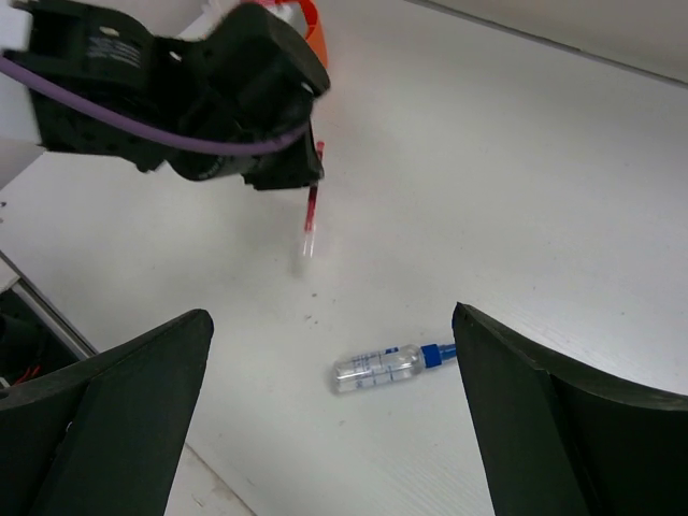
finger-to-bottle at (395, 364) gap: 11.2 inches
